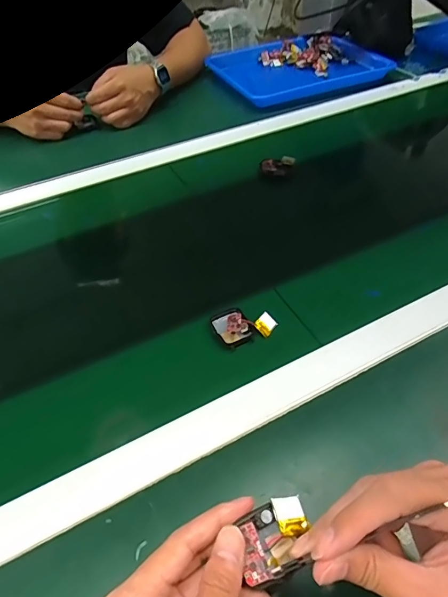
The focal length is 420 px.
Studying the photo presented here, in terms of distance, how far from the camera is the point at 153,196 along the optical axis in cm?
101.0

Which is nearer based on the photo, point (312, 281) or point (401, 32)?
point (312, 281)

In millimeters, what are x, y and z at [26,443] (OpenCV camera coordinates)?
(-169, 124, 358)

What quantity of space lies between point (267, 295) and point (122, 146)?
466mm

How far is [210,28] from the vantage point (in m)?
1.975

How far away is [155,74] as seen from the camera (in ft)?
2.411

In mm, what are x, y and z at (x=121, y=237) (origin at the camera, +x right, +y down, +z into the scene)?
(-262, -156, 1067)

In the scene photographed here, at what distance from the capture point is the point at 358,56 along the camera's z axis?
899 mm

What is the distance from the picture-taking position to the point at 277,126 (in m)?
0.884

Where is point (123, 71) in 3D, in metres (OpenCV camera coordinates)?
(-0.169, -0.382, 0.700)

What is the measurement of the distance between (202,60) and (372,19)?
0.360 metres

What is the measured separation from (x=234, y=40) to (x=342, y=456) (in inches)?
87.33

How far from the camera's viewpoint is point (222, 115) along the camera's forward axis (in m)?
0.803

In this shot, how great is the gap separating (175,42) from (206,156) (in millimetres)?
256

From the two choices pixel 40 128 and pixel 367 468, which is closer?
pixel 367 468

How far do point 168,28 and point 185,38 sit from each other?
82mm

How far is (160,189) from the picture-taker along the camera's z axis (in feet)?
3.288

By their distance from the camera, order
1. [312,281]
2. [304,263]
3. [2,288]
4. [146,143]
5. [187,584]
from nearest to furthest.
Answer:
[187,584]
[312,281]
[146,143]
[2,288]
[304,263]

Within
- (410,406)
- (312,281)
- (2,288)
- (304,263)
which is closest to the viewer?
(410,406)

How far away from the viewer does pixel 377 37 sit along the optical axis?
0.864 metres

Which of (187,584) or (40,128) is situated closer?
(187,584)

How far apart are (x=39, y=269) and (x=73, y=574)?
72.5 cm

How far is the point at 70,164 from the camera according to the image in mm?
744
